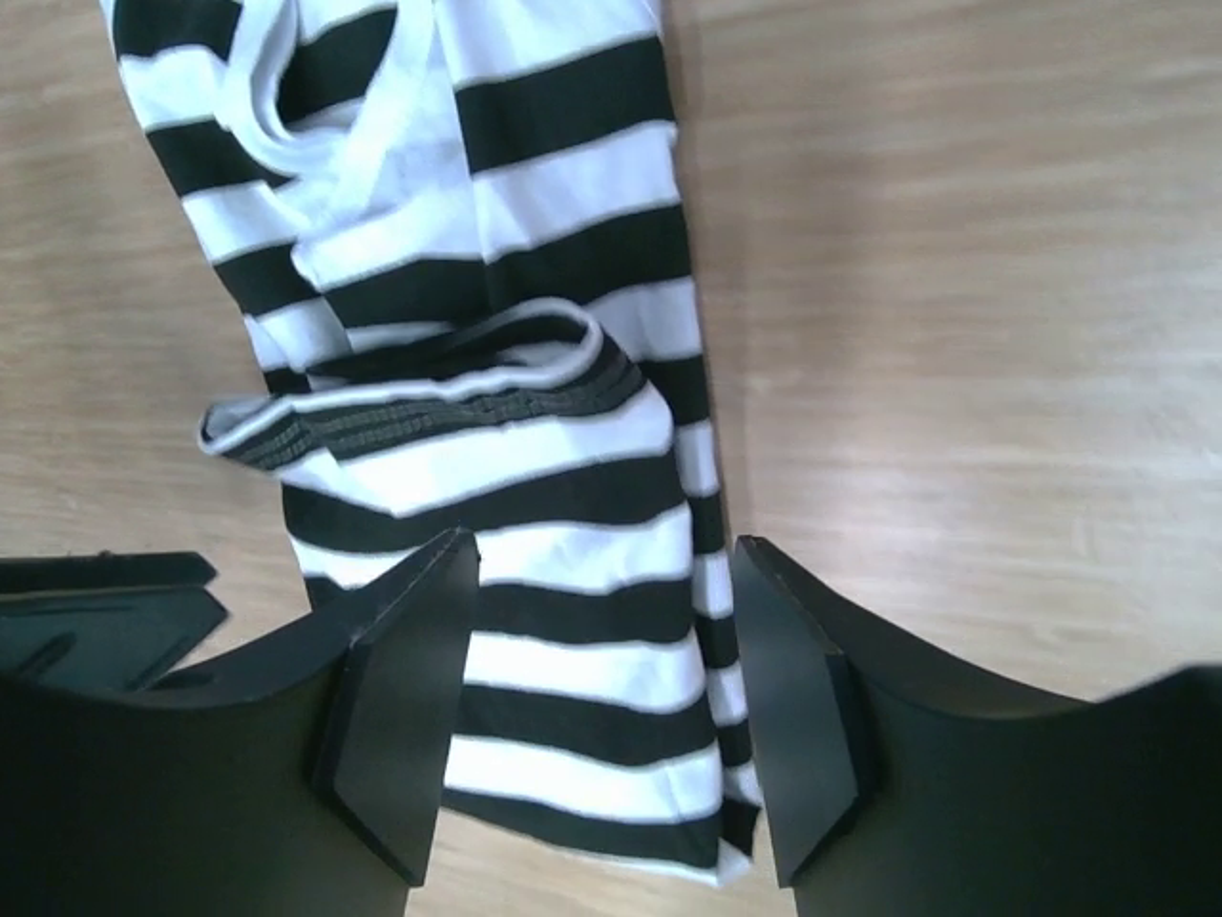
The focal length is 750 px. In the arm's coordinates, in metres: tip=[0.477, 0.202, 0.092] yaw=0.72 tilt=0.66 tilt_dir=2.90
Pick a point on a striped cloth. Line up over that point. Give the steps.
Striped cloth: at (426, 190)
Spot straight below the gripper: (679, 470)
Offset right in the picture ≈ -0.074 m
Offset up in the picture ≈ 0.067 m
Picture right, in the arm's axes = (cos(yaw), sin(yaw)) = (cos(0.72), sin(0.72)) = (0.752, 0.659)
Picture up, in the arm's axes = (-sin(yaw), cos(yaw)) = (-0.659, 0.752)
Move = offset right · picture right + offset up · picture up = -0.074 · (0.752, 0.659) + 0.067 · (-0.659, 0.752) = (-0.100, 0.002) m
New position = tip + move = (0.477, 0.202) + (-0.100, 0.002) = (0.377, 0.204) m
Distance to move = √((-0.100)² + 0.002²) = 0.100 m
Lined up to begin with (within 0.02 m)? 0.100 ≥ 0.02, so no
